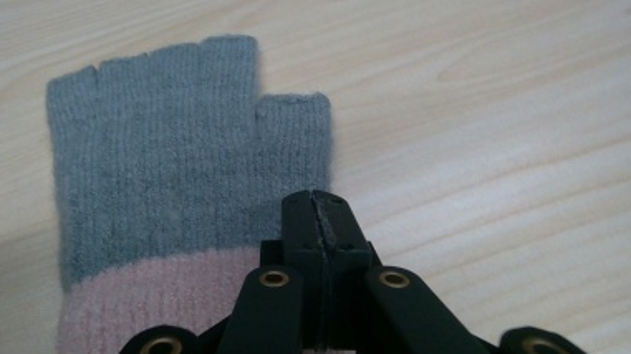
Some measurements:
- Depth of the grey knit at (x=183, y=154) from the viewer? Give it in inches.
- Roughly 5.4 in
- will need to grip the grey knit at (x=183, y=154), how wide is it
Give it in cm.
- Roughly 10.9 cm
